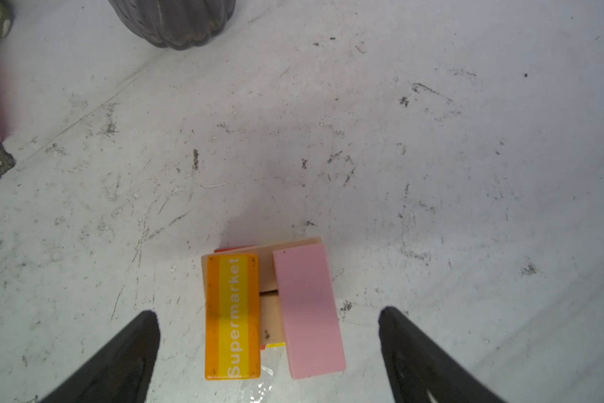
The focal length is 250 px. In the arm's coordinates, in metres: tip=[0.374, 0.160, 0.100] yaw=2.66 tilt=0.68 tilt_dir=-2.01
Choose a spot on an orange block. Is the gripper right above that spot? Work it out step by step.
Orange block: at (233, 315)
Going straight down, the gripper lands at: (266, 291)
Error right in the image: about -0.018 m
Error up in the image: about -0.009 m
Image right, in the arm's axes = (cos(yaw), sin(yaw)) = (cos(2.66), sin(2.66)) = (-0.886, 0.463)
Image up, in the arm's axes = (-sin(yaw), cos(yaw)) = (-0.463, -0.886)
Move = error right * image right + error up * image up = -0.018 * (-0.886, 0.463) + (-0.009) * (-0.463, -0.886) = (0.020, 0.000) m
New position = tip + move = (0.374, 0.160) + (0.020, 0.000) = (0.394, 0.160) m
Length of the move = sqrt(0.020^2 + 0.000^2) = 0.02000 m
Lined up (within 0.02 m)? 0.02000 >= 0.02, so no
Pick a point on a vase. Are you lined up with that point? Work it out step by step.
Vase: at (171, 4)
Going straight down, the gripper lands at: (266, 291)
Error right in the image: about -0.066 m
Error up in the image: about 0.179 m
Image right, in the arm's axes = (cos(yaw), sin(yaw)) = (cos(2.66), sin(2.66)) = (-0.886, 0.463)
Image up, in the arm's axes = (-sin(yaw), cos(yaw)) = (-0.463, -0.886)
Move = error right * image right + error up * image up = -0.066 * (-0.886, 0.463) + 0.179 * (-0.463, -0.886) = (-0.024, -0.189) m
New position = tip + move = (0.374, 0.160) + (-0.024, -0.189) = (0.350, -0.029) m
Length of the move = sqrt((-0.024)^2 + (-0.189)^2) = 0.191 m
Lined up (within 0.02 m)? 0.191 >= 0.02, so no
